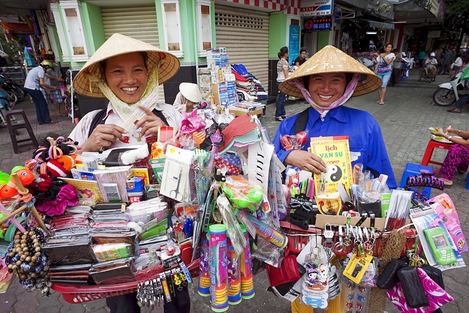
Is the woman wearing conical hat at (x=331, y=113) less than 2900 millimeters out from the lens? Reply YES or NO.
YES
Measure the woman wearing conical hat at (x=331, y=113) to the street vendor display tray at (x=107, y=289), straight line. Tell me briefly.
The distance is about 1082 millimeters.
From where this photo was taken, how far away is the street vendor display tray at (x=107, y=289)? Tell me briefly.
I'd estimate 871 millimeters.
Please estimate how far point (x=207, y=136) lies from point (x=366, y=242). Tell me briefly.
They're about 589 millimeters apart.
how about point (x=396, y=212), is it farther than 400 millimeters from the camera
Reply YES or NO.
YES
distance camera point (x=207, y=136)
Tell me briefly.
The depth is 946 millimeters.
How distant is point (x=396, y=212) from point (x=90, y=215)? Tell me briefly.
Around 935 millimeters, point to point.
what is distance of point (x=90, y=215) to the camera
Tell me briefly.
Estimated at 917 millimeters.
